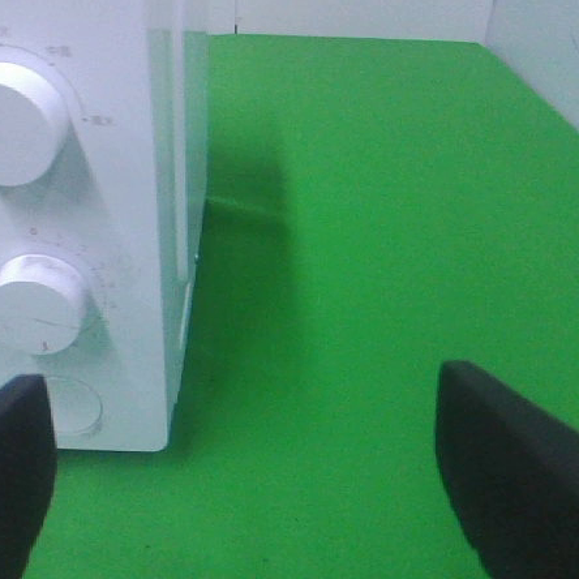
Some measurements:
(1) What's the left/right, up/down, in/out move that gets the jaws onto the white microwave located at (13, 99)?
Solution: 0.067m to the left, 0.041m up, 0.106m forward.
